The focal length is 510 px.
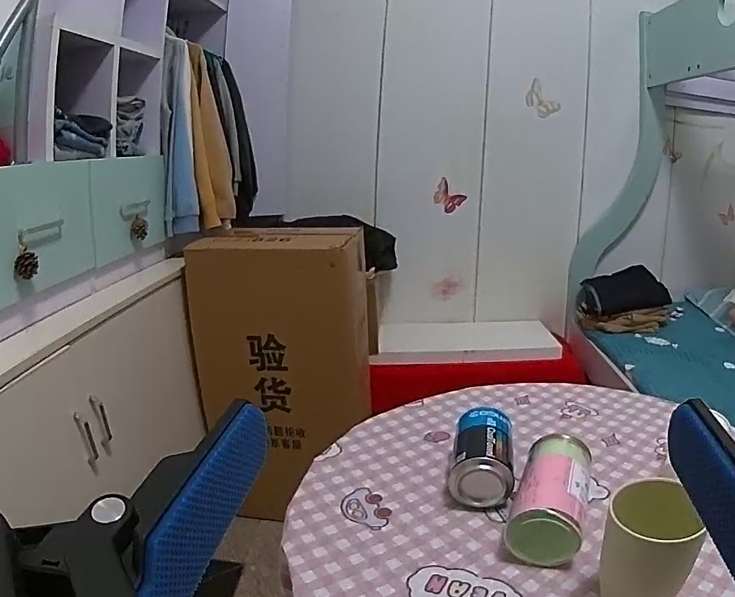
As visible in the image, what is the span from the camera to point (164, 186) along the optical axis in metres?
1.332

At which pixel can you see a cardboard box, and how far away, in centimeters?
[277,356], 130.3 centimeters

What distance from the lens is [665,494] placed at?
327 millimetres

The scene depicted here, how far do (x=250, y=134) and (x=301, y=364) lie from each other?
3.087ft

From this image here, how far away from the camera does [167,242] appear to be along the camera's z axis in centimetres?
139.0

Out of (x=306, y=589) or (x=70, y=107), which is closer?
(x=306, y=589)

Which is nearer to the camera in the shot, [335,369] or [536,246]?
[335,369]

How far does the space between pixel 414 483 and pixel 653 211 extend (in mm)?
1765

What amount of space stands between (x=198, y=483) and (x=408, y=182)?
1.850 metres

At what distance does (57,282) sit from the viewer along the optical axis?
2.958 feet

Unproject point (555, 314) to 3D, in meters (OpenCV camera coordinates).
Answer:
(0.757, 0.072, 1.964)

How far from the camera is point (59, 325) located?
84.3 centimetres

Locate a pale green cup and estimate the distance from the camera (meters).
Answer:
(651, 546), 0.271 meters

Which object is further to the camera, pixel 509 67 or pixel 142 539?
pixel 509 67

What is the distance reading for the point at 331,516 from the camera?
19.12 inches

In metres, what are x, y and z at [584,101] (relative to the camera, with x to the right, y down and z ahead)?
(0.820, -0.763, 1.722)

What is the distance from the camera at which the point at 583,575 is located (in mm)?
367

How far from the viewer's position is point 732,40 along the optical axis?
1033 mm

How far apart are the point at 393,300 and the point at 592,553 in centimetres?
161.7
